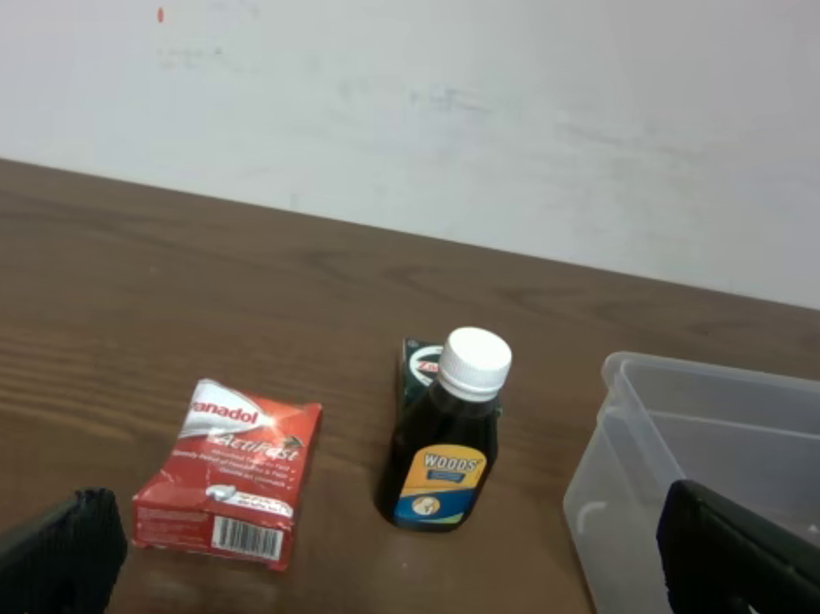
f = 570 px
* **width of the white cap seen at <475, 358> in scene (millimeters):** 29
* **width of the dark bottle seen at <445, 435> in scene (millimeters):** 47
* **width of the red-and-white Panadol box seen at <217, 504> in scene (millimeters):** 61
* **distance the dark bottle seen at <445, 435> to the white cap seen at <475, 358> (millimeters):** 40
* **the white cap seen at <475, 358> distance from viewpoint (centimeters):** 24.5
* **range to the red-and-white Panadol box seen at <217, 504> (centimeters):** 24.5
